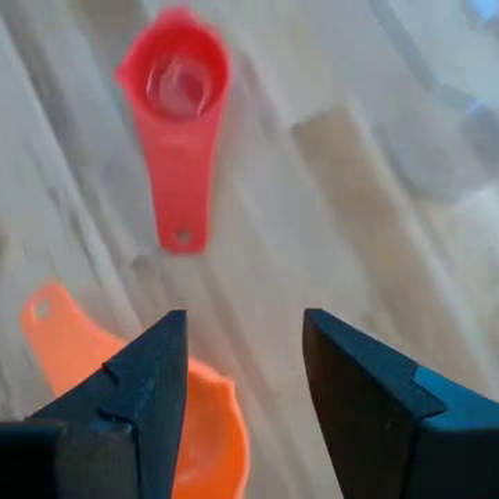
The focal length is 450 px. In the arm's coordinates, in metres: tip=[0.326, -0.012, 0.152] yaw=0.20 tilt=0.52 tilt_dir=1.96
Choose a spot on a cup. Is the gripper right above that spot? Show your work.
Cup: at (200, 416)
Spot straight below the gripper: (254, 323)
Error right in the picture ≈ -0.026 m
Error up in the picture ≈ -0.045 m
Picture right, in the arm's axes = (cos(yaw), sin(yaw)) = (cos(0.20), sin(0.20)) = (0.980, 0.199)
Picture up, in the arm's axes = (-sin(yaw), cos(yaw)) = (-0.199, 0.980)
Move = error right × picture right + error up × picture up = -0.026 × (0.980, 0.199) + (-0.045) × (-0.199, 0.980) = (-0.017, -0.049) m
Target = tip + move = (0.326, -0.012) + (-0.017, -0.049) = (0.309, -0.061) m
Length of the move = √((-0.017)² + (-0.049)²) = 0.052 m
Lined up (within 0.02 m)? 0.052 ≥ 0.02, so no
